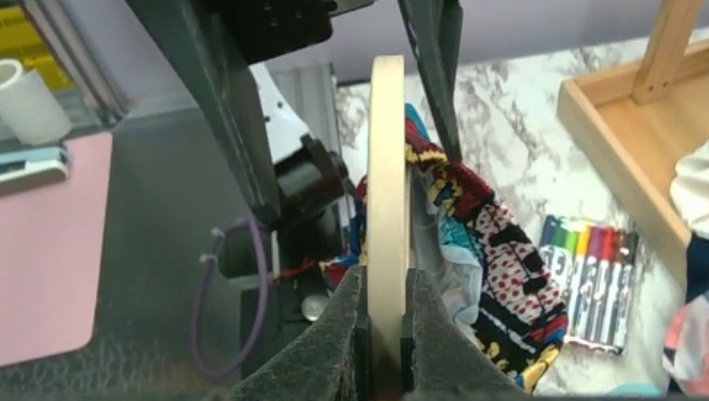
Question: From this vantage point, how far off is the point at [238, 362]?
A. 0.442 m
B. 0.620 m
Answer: B. 0.620 m

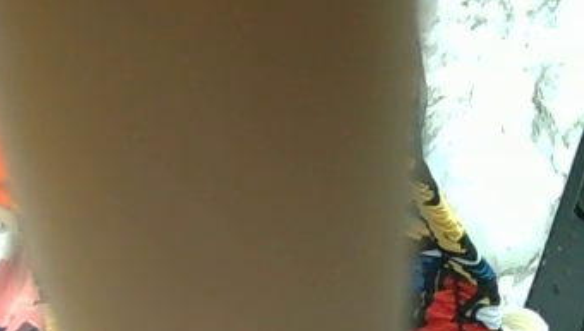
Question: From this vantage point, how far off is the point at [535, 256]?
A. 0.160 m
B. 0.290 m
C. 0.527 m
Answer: C. 0.527 m

